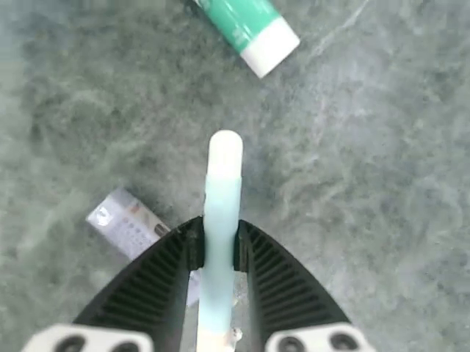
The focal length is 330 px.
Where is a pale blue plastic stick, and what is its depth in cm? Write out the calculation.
Position in the image: (225, 146)
Edge pixels: (212, 335), (227, 131)
Span in the image = √((227 − 212)² + (335 − 131)²) = 205 px
True span ≈ 8.3 cm
Depth = focal length × true span / span in the image = 330 × 8.3 / 205 = 13.4 cm
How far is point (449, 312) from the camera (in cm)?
16.8
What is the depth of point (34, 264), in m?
0.158
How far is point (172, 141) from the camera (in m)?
0.145
